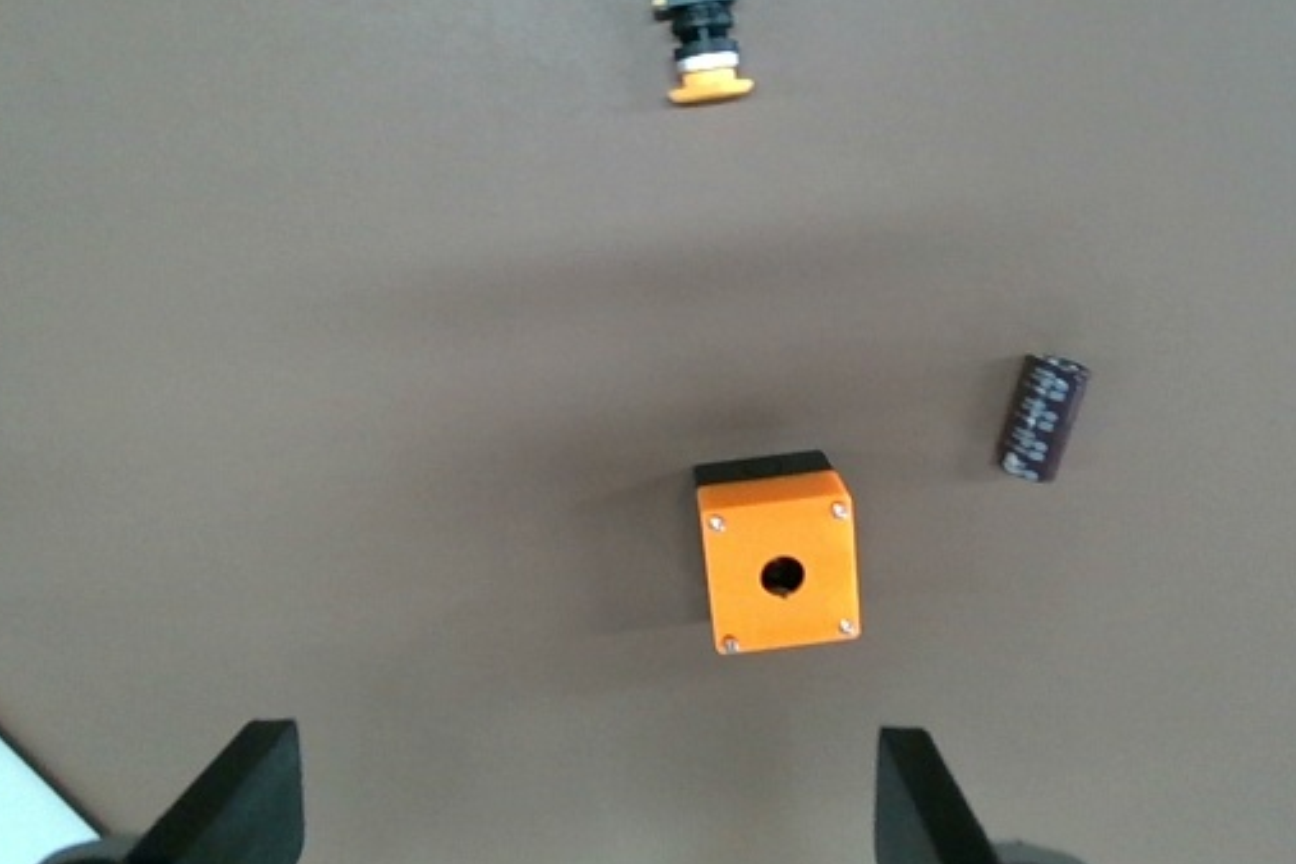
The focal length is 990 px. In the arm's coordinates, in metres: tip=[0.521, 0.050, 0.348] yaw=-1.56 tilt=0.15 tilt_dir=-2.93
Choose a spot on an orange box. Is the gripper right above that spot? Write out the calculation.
Orange box: at (773, 515)
Going straight down, the gripper lands at: (614, 332)
Offset right in the image: about 0.074 m
Offset up in the image: about -0.078 m
Image right, in the arm's axes = (cos(yaw), sin(yaw)) = (cos(-1.56), sin(-1.56)) = (0.011, -1.000)
Image up, in the arm's axes = (-sin(yaw), cos(yaw)) = (1.000, 0.011)
Move = offset right * image right + offset up * image up = 0.074 * (0.011, -1.000) + (-0.078) * (1.000, 0.011) = (-0.077, -0.075) m
New position = tip + move = (0.521, 0.050) + (-0.077, -0.075) = (0.444, -0.025) m
Distance to move = sqrt((-0.077)^2 + (-0.075)^2) = 0.107 m
Lined up (within 0.02 m)? 0.107 >= 0.02, so no
